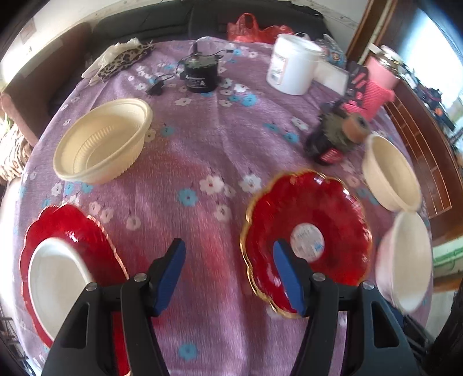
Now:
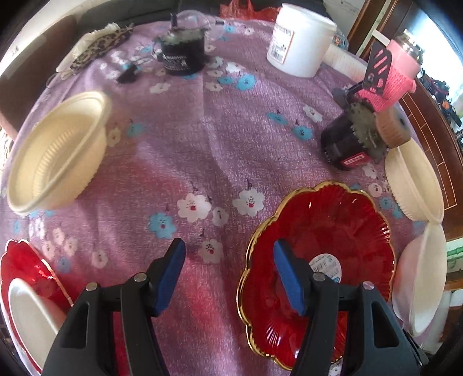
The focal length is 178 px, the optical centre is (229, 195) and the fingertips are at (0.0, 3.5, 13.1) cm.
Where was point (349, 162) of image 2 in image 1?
[326, 158]
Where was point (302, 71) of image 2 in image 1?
[294, 90]
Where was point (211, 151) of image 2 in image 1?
[224, 148]
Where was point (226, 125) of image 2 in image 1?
[234, 131]
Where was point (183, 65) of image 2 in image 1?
[201, 85]
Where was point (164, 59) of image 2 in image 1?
[186, 78]
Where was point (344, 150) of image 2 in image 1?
[320, 148]
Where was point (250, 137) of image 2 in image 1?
[251, 140]
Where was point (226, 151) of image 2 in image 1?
[234, 149]
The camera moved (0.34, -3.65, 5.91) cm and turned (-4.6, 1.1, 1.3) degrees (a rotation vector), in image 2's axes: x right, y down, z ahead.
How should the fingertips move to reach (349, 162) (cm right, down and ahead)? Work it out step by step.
Match in image 1: (326, 158)
Lens distortion: too large to triangulate
Estimated depth ≈ 14.6 cm
Right of the camera ≈ 11.9 cm
Down from the camera ≈ -3.2 cm
Offset = (right, down, depth) - fingertips = (11.9, -3.2, 14.6) - (0.0, 3.5, 13.1) = (11.9, -6.7, 1.5) cm
Between the fingers? no
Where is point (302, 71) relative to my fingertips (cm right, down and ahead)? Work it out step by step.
Match in image 1: (294, 90)
Lens distortion: too large to triangulate
Estimated depth ≈ 19.9 cm
Right of the camera ≈ 10.6 cm
Down from the camera ≈ -18.1 cm
Offset = (right, down, depth) - fingertips = (10.6, -18.1, 19.9) - (0.0, 3.5, 13.1) = (10.6, -21.6, 6.8) cm
Between the fingers? no
